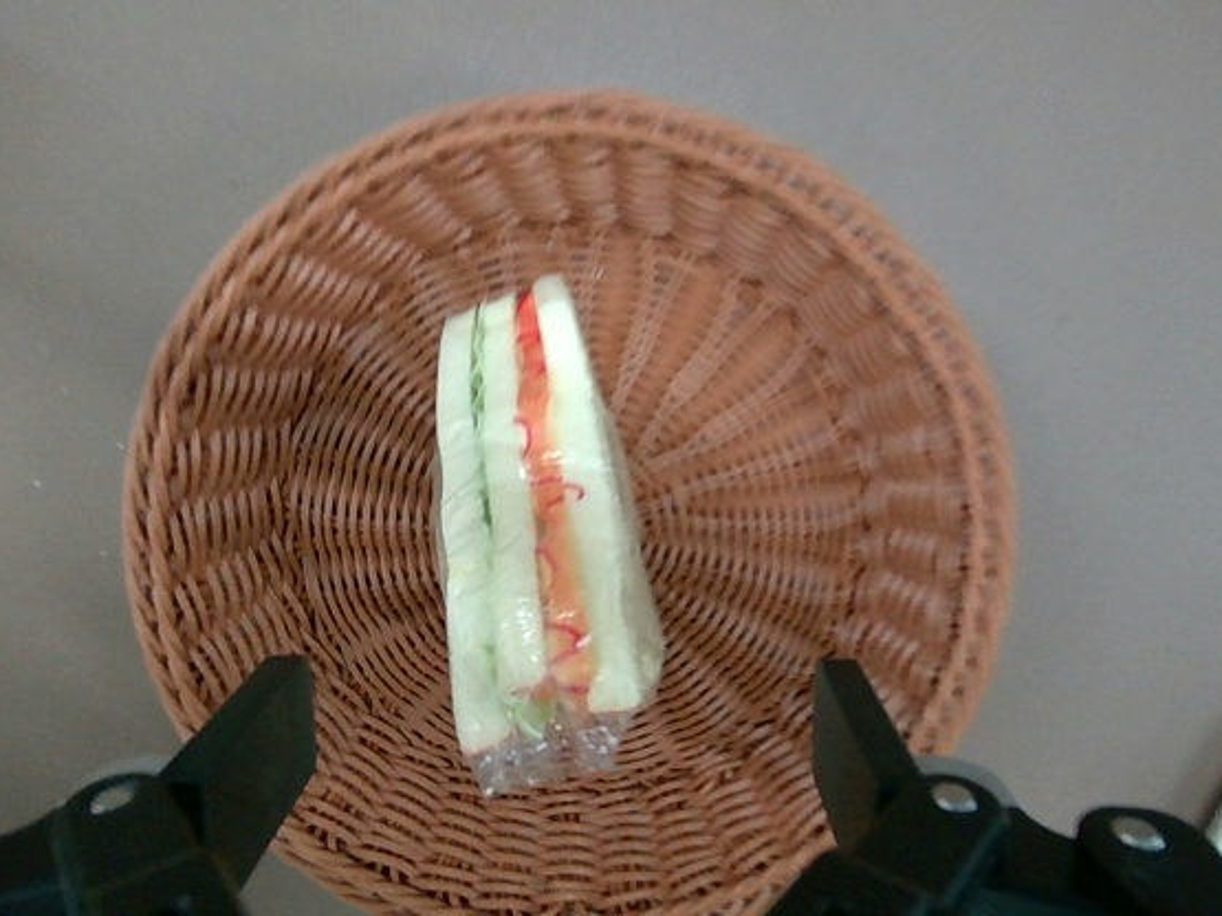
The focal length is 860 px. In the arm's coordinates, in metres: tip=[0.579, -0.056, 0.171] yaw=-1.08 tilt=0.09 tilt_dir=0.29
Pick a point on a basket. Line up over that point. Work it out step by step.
Basket: at (791, 375)
Where the gripper would land: (582, 580)
Error right in the image ≈ 0.074 m
Error up in the image ≈ 0.048 m
Image right, in the arm's axes = (cos(yaw), sin(yaw)) = (cos(-1.08), sin(-1.08)) = (0.471, -0.882)
Image up, in the arm's axes = (-sin(yaw), cos(yaw)) = (0.882, 0.471)
Move = error right * image right + error up * image up = 0.074 * (0.471, -0.882) + 0.048 * (0.882, 0.471) = (0.077, -0.043) m
Target = tip + move = (0.579, -0.056) + (0.077, -0.043) = (0.656, -0.099) m
Distance to move = sqrt(0.077^2 + (-0.043)^2) = 0.088 m
Lined up already (within 0.02 m)? 0.088 >= 0.02, so no
